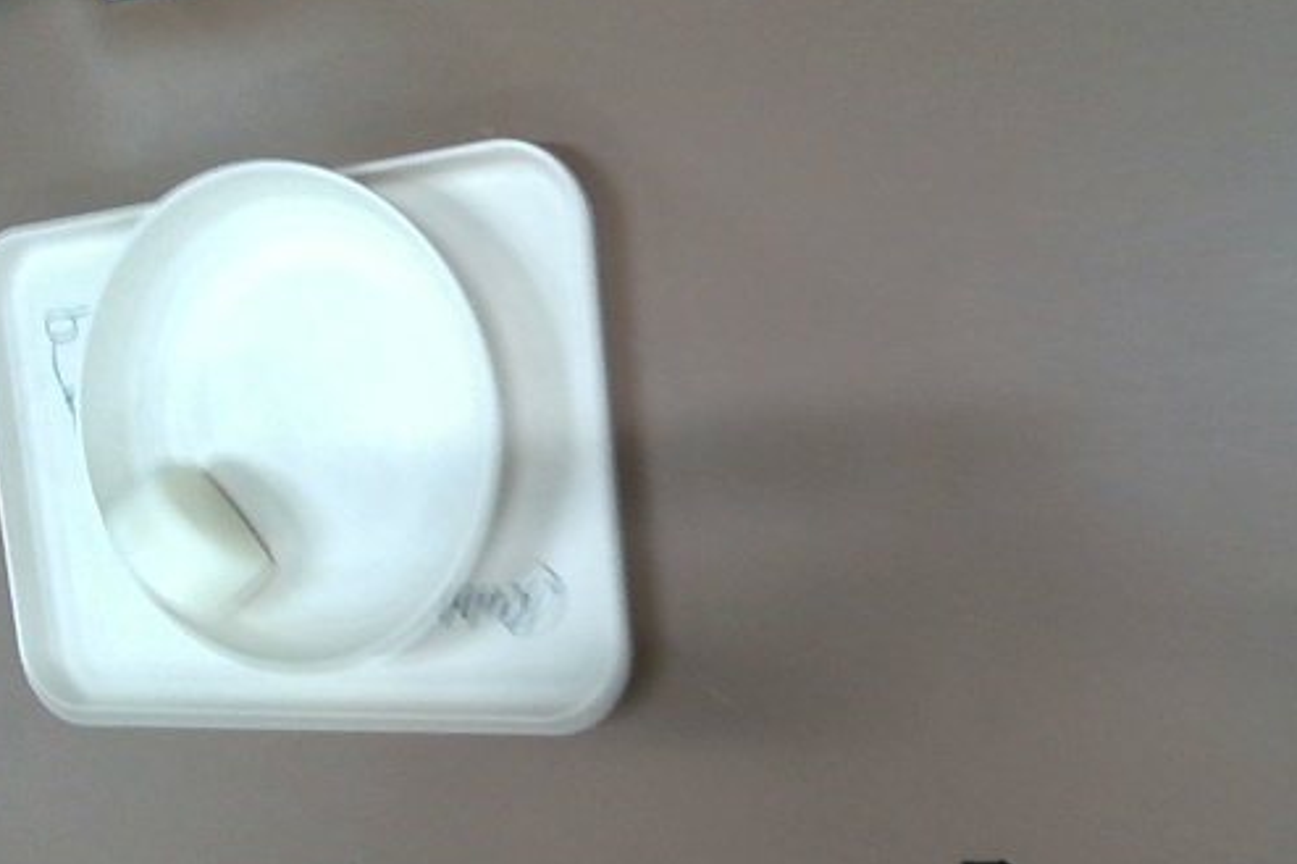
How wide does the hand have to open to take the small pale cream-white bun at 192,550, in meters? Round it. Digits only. 0.06
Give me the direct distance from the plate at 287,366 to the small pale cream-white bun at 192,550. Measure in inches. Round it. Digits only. 3
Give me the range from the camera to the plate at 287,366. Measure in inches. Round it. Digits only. 16
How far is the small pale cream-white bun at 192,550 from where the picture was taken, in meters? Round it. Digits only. 0.42
